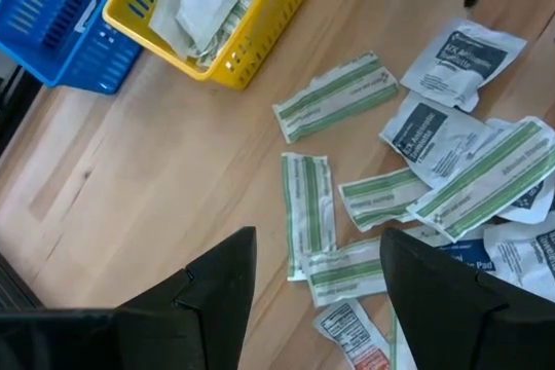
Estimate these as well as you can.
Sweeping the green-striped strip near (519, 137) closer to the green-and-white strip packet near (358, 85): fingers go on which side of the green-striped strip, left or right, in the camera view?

Right.

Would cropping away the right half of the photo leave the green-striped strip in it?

No.

